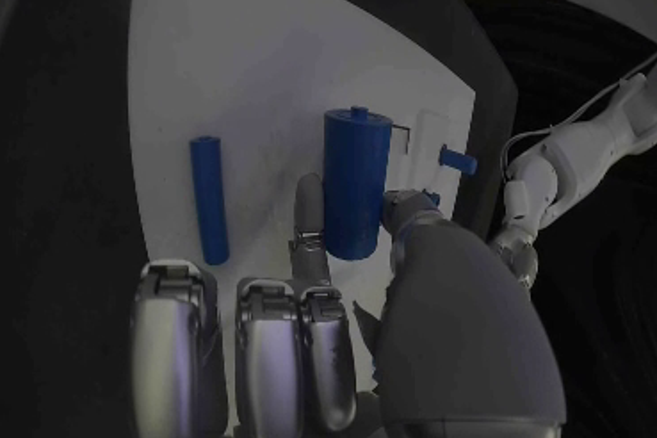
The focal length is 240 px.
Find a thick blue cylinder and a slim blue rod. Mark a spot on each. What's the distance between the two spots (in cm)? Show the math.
Thick blue cylinder: at (355, 182), depth ≈ 11.4 cm
Slim blue rod: at (209, 198), depth ≈ 9.9 cm
Gap in the image plane ≈ 6.9 cm
Depth gap = 11.4 - 9.9 = 1.5 cm
Distance = √(gap in the image plane² + depth gap²) = √(6.9² + 1.5²) = 7.1 cm
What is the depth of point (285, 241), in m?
0.156
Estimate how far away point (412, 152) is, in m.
0.225
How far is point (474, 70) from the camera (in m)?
0.295
